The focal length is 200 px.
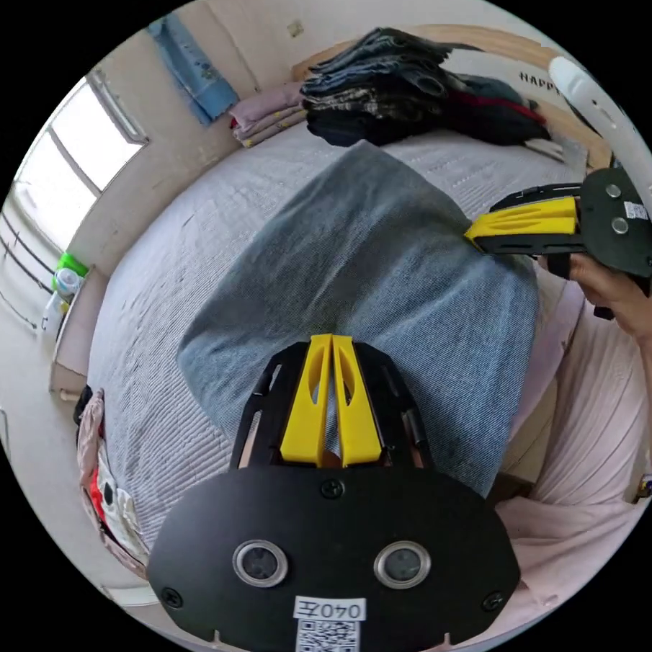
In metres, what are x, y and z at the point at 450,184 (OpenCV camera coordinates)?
(0.213, -0.251, 0.262)

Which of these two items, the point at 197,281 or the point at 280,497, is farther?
the point at 197,281

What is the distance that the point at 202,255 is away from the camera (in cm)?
43.8

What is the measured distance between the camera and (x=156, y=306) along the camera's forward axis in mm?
440

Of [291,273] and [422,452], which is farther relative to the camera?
[291,273]

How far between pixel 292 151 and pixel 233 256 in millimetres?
601

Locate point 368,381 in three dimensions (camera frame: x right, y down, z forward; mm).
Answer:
(19, 25, 88)

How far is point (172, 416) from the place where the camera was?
0.812 ft

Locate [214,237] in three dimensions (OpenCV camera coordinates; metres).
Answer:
(-0.294, -0.231, 0.460)

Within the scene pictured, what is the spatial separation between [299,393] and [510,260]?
205 millimetres

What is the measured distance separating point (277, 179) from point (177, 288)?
410 millimetres

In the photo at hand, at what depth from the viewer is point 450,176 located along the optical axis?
0.271 metres

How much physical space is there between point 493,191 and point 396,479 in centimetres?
42.2

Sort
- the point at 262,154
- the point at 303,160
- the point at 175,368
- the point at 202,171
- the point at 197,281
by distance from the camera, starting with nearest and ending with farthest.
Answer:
the point at 175,368, the point at 197,281, the point at 303,160, the point at 262,154, the point at 202,171

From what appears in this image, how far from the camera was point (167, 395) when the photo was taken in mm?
271

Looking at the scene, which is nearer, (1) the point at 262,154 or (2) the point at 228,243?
(2) the point at 228,243

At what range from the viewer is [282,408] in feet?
0.248

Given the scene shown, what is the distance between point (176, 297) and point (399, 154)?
2.042 feet

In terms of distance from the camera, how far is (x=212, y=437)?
8.20 inches

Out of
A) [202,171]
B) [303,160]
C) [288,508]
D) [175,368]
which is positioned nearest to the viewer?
[288,508]

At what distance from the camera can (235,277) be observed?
0.187m

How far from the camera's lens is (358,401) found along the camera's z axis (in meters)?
0.079
